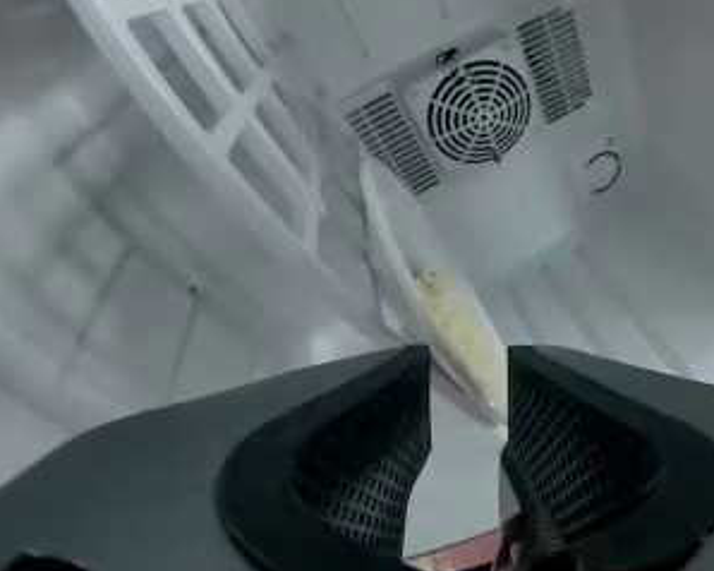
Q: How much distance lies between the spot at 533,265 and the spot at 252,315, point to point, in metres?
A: 0.264m
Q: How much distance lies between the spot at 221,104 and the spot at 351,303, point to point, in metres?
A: 0.064m
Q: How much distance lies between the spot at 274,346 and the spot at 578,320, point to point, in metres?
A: 0.266m
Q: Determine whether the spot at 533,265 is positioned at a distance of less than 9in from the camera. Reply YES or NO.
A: NO
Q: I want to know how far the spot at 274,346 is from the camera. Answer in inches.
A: 13.7in
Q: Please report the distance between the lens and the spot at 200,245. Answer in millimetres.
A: 295mm
